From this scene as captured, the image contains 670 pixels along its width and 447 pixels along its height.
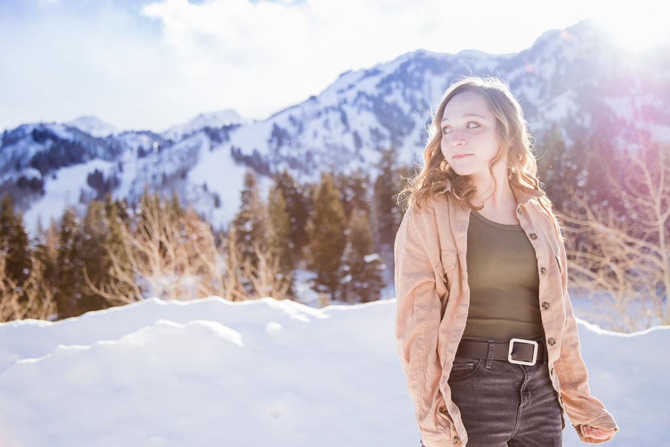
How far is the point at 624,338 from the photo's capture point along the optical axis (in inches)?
130

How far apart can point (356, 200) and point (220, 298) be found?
91.0 feet

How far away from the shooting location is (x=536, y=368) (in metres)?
1.51

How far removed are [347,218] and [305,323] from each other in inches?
990

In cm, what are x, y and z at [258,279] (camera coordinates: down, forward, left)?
(316, 2195, 437)

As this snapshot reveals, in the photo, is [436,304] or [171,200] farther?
[171,200]

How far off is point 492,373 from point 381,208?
29.5 m

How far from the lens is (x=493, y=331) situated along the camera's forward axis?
146 cm

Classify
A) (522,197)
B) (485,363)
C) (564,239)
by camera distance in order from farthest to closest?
(564,239) > (522,197) > (485,363)

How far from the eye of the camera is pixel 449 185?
1.53 meters

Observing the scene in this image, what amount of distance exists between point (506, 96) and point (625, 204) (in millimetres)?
25184

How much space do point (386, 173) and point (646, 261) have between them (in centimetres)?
1713

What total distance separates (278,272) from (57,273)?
50.5ft

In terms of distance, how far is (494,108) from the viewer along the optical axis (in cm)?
154

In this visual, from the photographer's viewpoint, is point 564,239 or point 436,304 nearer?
point 436,304

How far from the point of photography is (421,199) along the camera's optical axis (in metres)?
1.51

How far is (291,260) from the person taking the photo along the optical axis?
92.3 feet

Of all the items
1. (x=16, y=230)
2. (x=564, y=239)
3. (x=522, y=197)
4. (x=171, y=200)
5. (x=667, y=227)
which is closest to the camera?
(x=522, y=197)

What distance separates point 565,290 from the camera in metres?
1.62

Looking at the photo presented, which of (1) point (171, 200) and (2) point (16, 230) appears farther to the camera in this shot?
(1) point (171, 200)

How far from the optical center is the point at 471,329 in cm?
146

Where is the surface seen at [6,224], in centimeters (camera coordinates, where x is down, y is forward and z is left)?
(8, 2414, 2056)

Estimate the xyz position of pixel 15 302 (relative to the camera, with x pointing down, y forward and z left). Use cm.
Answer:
(311, 1530, 1267)
